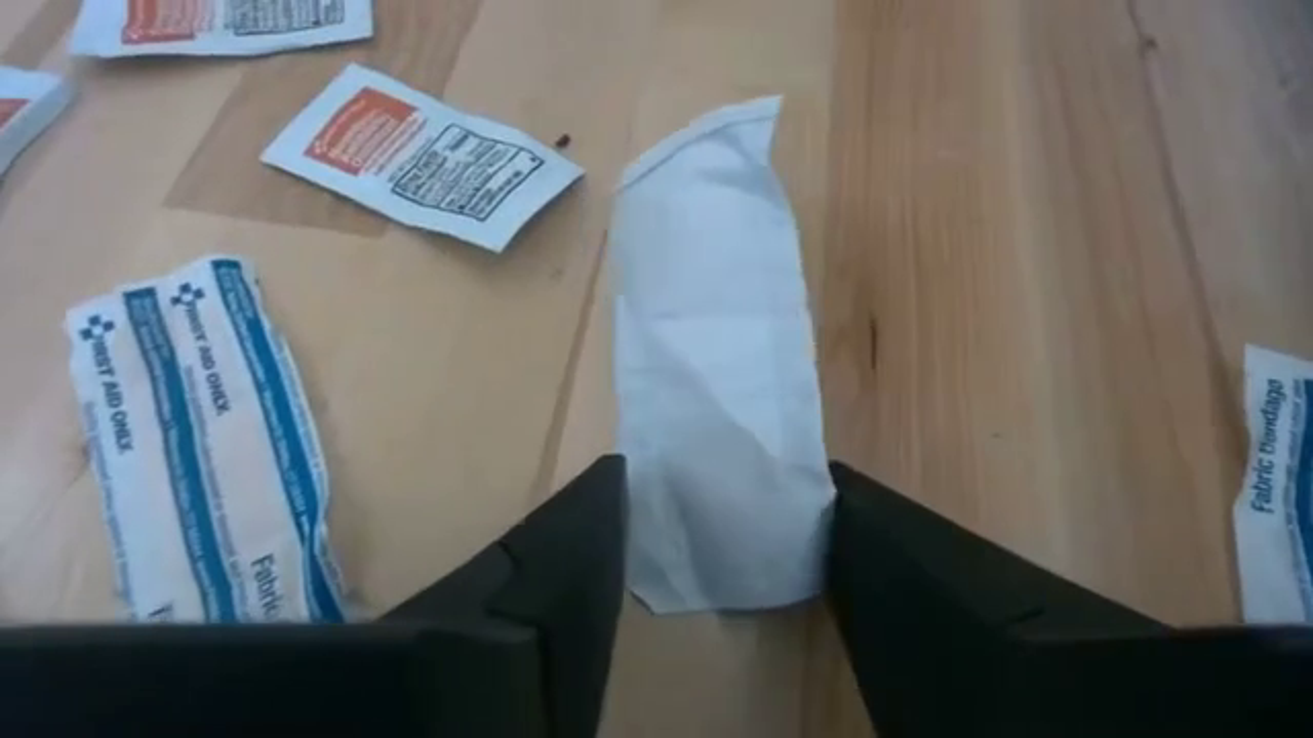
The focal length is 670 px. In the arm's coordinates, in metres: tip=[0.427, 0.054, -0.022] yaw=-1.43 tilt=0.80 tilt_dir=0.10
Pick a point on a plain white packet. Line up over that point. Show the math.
Plain white packet: pixel (708, 349)
Where the gripper would land: (723, 486)
Error right in the image ≈ -0.002 m
Error up in the image ≈ 0.021 m
Image right, in the arm's axes = (cos(yaw), sin(yaw)) = (cos(-1.43), sin(-1.43)) = (0.140, -0.990)
Image up, in the arm's axes = (-sin(yaw), cos(yaw)) = (0.990, 0.140)
Move = error right × image right + error up × image up = -0.002 × (0.140, -0.990) + 0.021 × (0.990, 0.140) = (0.021, 0.005) m
Goal = tip + move = (0.427, 0.054) + (0.021, 0.005) = (0.448, 0.059) m
Length of the move = √(0.021² + 0.005²) = 0.022 m
Lined up before the move (within 0.02 m)? 0.022 ≥ 0.02, so no
